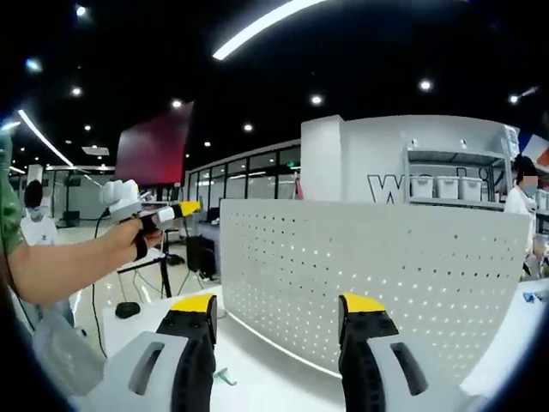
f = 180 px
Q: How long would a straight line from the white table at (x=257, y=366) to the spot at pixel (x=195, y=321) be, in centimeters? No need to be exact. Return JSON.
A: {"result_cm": 37}
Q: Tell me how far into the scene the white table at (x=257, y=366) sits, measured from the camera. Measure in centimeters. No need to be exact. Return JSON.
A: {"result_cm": 30}
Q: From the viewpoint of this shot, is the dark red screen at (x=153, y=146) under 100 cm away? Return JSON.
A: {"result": true}
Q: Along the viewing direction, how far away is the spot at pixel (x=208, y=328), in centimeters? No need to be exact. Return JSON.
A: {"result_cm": 8}
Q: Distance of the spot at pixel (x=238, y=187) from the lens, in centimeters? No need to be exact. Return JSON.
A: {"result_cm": 495}
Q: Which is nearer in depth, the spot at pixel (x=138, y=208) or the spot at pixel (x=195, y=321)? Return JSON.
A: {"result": "spot at pixel (x=195, y=321)"}
